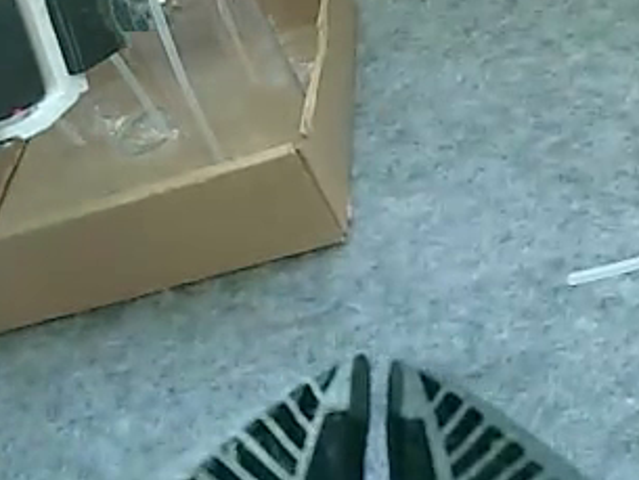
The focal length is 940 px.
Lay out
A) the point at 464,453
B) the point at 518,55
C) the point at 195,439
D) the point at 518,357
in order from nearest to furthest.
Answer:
the point at 464,453 < the point at 518,357 < the point at 195,439 < the point at 518,55

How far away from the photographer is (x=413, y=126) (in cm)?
32.5

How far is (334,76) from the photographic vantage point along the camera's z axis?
0.317 meters

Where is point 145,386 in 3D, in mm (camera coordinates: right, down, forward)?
(-51, 43, 290)

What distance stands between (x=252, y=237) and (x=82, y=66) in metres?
0.070

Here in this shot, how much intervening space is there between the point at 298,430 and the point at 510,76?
23.5 cm

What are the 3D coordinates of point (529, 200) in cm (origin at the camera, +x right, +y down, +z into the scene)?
(6.3, -1.2, 27.9)

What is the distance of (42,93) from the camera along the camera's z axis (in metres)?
0.274

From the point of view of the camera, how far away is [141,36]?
11.13 inches

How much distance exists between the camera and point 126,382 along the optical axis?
0.294 metres

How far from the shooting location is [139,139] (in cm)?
38.3

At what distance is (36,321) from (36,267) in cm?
2.8

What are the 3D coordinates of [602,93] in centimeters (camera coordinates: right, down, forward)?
(9.2, -4.8, 29.9)

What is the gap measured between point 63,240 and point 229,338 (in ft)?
0.190

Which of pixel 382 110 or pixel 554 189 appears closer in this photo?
pixel 554 189

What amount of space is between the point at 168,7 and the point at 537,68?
5.01 inches

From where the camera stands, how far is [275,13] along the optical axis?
0.388 meters

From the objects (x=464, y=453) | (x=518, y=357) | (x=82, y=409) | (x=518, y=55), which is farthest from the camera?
(x=518, y=55)

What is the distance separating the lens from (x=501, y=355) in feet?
0.803

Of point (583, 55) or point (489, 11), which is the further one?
point (489, 11)

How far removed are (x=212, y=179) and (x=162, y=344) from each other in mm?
57

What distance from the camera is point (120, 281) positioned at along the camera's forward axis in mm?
310

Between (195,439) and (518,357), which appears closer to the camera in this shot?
(518,357)
